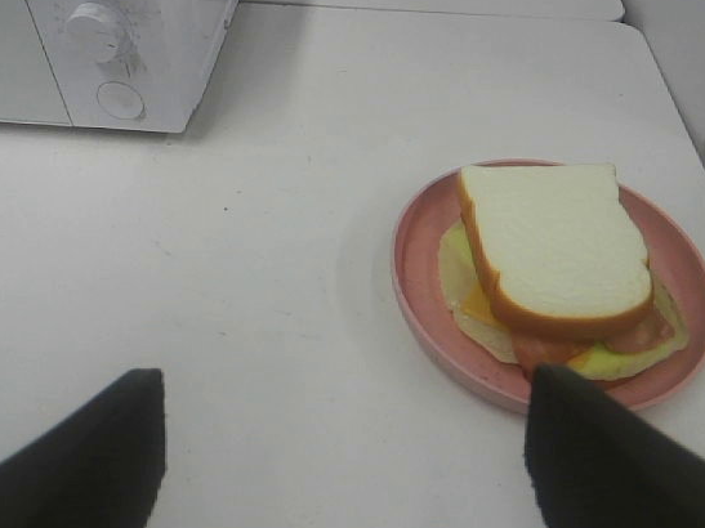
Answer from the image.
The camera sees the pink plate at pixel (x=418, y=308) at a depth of 0.424 metres.
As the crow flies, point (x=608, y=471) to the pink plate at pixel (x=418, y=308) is 0.332 metres.
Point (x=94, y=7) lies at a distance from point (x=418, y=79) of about 0.296 metres.
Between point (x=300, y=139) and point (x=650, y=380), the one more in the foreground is point (x=650, y=380).
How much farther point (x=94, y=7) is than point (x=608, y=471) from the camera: 0.340 metres.
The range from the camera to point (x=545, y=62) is 0.635 metres.
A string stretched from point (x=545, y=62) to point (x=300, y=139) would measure 0.266 metres.
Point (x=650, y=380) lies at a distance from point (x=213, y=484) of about 0.259 metres.
